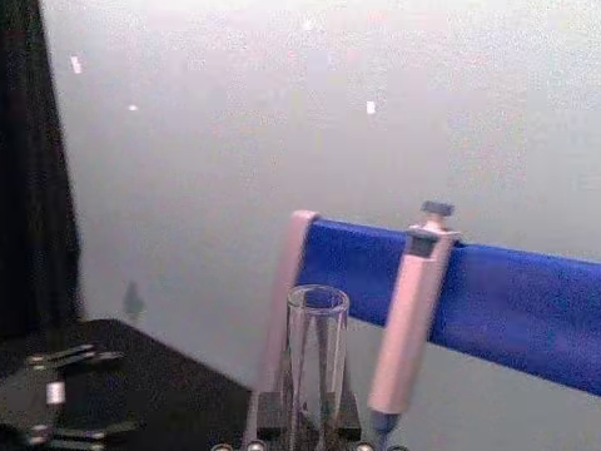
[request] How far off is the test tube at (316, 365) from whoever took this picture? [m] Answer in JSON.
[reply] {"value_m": 0.133}
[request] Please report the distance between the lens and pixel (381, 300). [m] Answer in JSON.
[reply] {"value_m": 0.350}
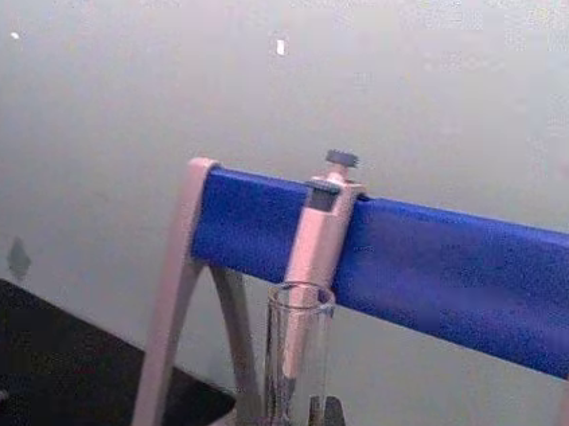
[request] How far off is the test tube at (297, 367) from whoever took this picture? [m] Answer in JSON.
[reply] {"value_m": 0.133}
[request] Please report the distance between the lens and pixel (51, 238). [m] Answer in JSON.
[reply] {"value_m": 0.745}
